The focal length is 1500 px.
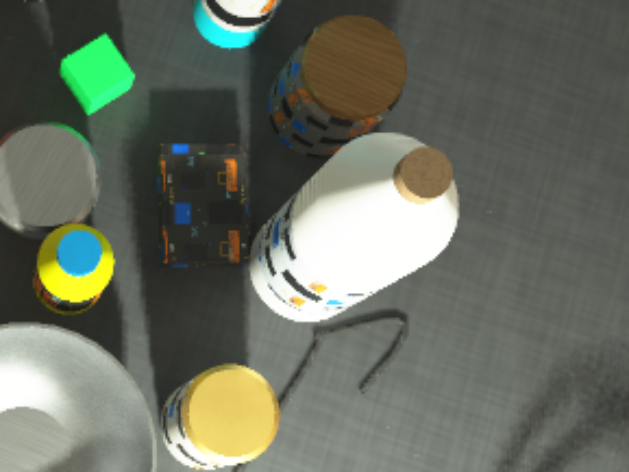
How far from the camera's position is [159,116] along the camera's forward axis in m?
1.15

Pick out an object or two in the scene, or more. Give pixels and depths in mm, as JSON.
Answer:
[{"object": "bottle", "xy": [72, 268], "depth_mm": 994}, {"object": "can", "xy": [42, 179], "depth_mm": 1086}]

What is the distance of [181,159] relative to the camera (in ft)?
3.67

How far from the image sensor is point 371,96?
1.06 m

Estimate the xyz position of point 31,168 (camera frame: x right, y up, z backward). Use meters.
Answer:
(-0.207, 0.050, -1.085)

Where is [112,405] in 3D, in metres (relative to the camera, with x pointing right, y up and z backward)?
(-0.145, -0.123, -1.072)

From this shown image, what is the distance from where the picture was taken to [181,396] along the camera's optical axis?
101.3 centimetres

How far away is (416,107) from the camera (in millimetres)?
1199

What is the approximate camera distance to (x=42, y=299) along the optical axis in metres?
1.09

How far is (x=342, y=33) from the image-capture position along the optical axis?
106.8cm

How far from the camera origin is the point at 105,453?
1.08 m
